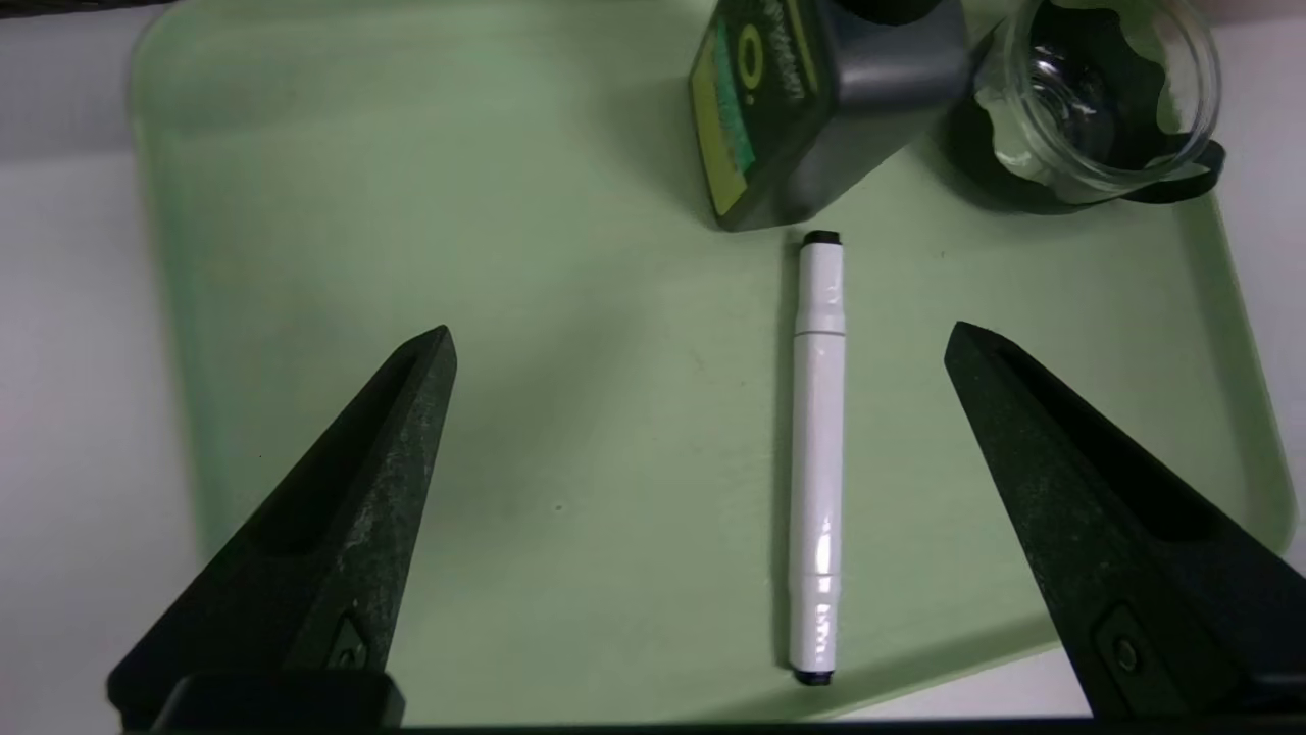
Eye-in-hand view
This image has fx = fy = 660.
How much is the width of the white marker (cm)?
Answer:
The white marker is roughly 1.7cm across.
What's the distance to the white marker from the camera position (cm)?
Answer:
In camera coordinates, the white marker has a depth of 21.8cm.
Could you work out the distance between the flat green plastic tray at pixel column 407, row 256 and the black labelled bottle at pixel column 806, row 103 (cm)?
Answer:
The black labelled bottle lies at a distance from the flat green plastic tray of about 13.6cm.
Looking at this picture, how long is the white marker (cm)?
Answer:
The longest measurement of the white marker is around 15.0cm.
Along the viewing direction, how far away is the black labelled bottle (cm)?
Answer:
From the lens, the black labelled bottle is about 15.3cm away.
